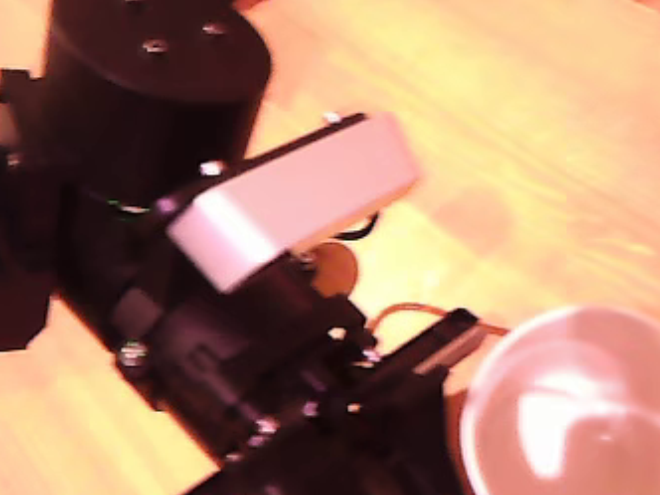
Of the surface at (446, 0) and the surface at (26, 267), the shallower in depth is the surface at (26, 267).
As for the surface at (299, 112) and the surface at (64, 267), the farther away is the surface at (299, 112).
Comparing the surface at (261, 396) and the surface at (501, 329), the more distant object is the surface at (501, 329).
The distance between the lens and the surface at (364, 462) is 267 mm.
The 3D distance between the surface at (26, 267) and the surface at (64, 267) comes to 15 mm.
